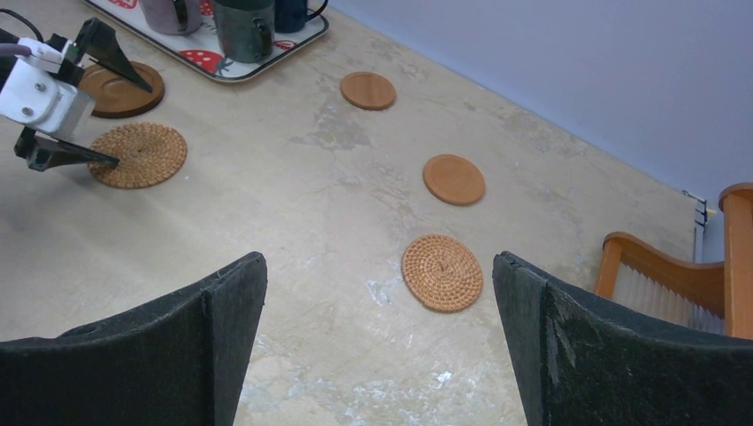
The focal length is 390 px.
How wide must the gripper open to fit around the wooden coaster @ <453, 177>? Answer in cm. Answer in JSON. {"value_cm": 9.1}
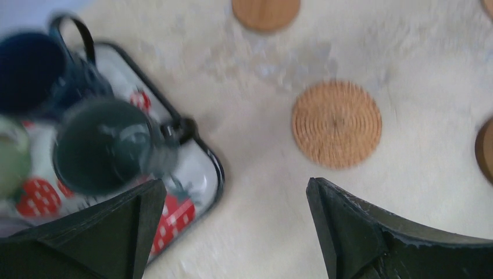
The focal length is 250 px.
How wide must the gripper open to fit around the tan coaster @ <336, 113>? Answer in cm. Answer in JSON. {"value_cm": 10.8}
